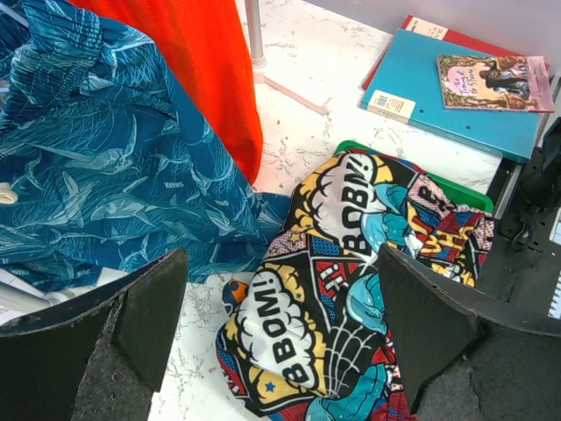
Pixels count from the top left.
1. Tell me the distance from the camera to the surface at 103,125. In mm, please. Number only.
302
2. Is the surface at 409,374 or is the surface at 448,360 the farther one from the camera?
surface at 409,374
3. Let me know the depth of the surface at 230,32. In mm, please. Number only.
322
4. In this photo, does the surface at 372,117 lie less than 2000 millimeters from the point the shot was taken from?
yes
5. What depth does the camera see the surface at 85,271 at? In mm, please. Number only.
516
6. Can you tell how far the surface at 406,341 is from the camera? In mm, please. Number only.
114
